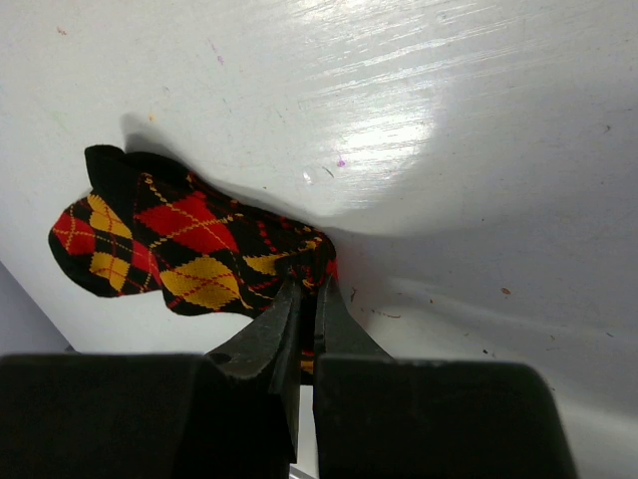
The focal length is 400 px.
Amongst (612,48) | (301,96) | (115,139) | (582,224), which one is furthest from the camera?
(115,139)

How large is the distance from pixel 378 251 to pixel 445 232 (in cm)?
2.9

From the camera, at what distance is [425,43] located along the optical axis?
9.6 cm

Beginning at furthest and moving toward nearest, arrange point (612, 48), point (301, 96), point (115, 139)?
point (115, 139) → point (301, 96) → point (612, 48)

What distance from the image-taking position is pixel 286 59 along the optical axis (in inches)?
4.73

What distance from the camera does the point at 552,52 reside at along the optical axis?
83 mm

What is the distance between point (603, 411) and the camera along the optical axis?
0.424ft

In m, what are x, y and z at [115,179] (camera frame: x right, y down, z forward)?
(-0.094, -0.028, 0.183)

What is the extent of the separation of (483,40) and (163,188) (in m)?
0.139

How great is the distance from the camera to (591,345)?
0.118 m

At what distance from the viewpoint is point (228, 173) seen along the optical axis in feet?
0.548

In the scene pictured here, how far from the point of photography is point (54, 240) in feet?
0.916

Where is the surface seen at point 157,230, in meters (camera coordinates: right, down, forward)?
(-0.076, -0.004, 0.187)

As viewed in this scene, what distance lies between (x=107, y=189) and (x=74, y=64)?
59 millimetres

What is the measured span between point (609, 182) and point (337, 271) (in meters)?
0.097

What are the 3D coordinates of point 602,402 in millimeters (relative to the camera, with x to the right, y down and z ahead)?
(94, 54, 127)

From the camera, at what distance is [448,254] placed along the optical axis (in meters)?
0.128

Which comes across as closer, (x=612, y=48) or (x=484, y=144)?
(x=612, y=48)

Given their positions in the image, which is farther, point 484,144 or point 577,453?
point 577,453

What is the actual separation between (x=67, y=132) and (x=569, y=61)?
0.245 meters

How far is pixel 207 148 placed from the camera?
0.543 ft

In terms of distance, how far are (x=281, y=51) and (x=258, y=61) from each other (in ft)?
0.034

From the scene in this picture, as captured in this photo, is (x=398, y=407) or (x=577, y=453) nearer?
(x=398, y=407)
